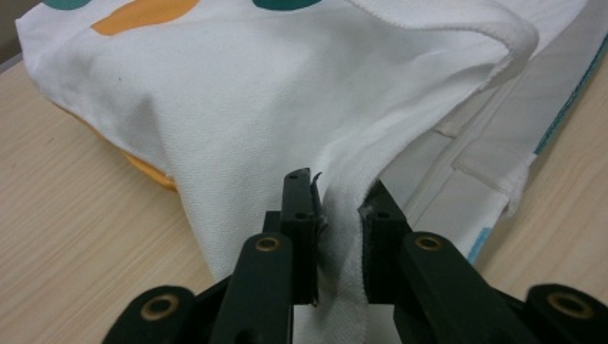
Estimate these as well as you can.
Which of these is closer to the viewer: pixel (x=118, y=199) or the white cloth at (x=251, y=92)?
white cloth at (x=251, y=92)
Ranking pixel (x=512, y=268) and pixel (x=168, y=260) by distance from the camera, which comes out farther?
pixel (x=168, y=260)
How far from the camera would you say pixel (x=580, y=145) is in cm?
15.7
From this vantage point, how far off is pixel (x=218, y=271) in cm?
12.3
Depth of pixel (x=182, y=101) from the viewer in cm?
14.3
